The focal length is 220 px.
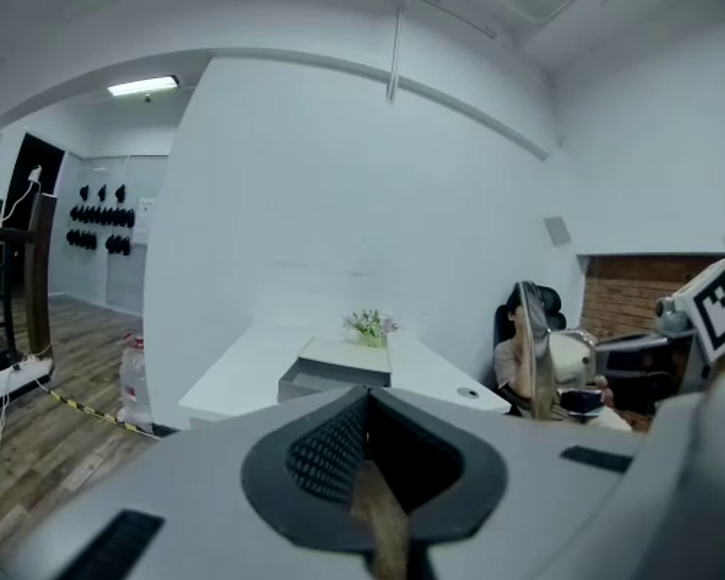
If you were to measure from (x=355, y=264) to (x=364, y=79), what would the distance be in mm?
1041

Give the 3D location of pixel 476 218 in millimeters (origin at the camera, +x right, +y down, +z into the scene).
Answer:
(642, -403, 1110)

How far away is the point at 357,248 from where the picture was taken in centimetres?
99.3

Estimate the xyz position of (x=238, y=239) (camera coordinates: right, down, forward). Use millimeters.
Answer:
(-550, -218, 885)

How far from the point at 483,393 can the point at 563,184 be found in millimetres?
1675

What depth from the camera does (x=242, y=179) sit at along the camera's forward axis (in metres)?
0.857

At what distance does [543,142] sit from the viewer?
1152mm

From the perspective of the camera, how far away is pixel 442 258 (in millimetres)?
1087

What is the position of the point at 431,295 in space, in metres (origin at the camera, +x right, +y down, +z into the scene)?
(0.354, 0.028, 1.093)

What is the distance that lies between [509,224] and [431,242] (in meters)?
0.600

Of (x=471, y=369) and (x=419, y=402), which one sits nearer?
(x=419, y=402)

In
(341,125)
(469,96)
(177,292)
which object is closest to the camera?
(177,292)

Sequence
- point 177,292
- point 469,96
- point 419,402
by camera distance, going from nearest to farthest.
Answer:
point 419,402 < point 177,292 < point 469,96

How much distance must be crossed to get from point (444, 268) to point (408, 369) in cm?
59.7

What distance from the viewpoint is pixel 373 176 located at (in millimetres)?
973

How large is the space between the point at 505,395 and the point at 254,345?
3.652 feet

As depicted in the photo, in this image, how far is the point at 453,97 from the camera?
971mm

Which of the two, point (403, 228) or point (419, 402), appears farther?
point (403, 228)

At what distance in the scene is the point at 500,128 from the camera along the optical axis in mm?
1089

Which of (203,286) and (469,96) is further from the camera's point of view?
(469,96)

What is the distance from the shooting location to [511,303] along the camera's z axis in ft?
3.771

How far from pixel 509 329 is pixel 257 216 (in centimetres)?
146.9

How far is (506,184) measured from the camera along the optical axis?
1146mm
